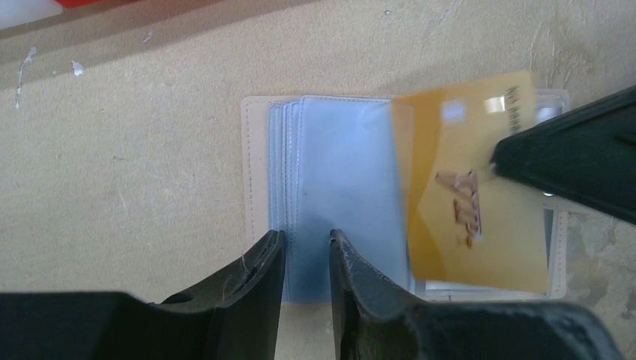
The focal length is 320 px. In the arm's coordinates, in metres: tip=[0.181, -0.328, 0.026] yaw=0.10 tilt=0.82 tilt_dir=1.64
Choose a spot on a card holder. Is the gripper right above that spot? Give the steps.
Card holder: at (257, 172)
Where the gripper would land: (306, 236)
Offset right in the picture ≈ -0.025 m
Offset up in the picture ≈ 0.030 m
Picture right, in the arm's axes = (cos(yaw), sin(yaw)) = (cos(0.10), sin(0.10)) = (0.995, 0.100)
Picture up, in the arm's axes = (-sin(yaw), cos(yaw)) = (-0.100, 0.995)
Move = offset right · picture right + offset up · picture up = -0.025 · (0.995, 0.100) + 0.030 · (-0.100, 0.995) = (-0.028, 0.027) m
New position = tip + move = (0.181, -0.328) + (-0.028, 0.027) = (0.153, -0.301) m
Distance to move = √((-0.028)² + 0.027²) = 0.039 m
Lined up (within 0.02 m)? 0.039 ≥ 0.02, so no
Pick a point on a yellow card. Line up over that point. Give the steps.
Yellow card: at (465, 195)
Where the gripper would land: (306, 236)
Offset right in the picture ≈ 0.066 m
Offset up in the picture ≈ 0.021 m
Picture right, in the arm's axes = (cos(yaw), sin(yaw)) = (cos(0.10), sin(0.10)) = (0.995, 0.100)
Picture up, in the arm's axes = (-sin(yaw), cos(yaw)) = (-0.100, 0.995)
Move = offset right · picture right + offset up · picture up = 0.066 · (0.995, 0.100) + 0.021 · (-0.100, 0.995) = (0.064, 0.027) m
New position = tip + move = (0.181, -0.328) + (0.064, 0.027) = (0.245, -0.301) m
Distance to move = √(0.064² + 0.027²) = 0.069 m
Lined up before the move (within 0.02 m)? 0.069 ≥ 0.02, so no
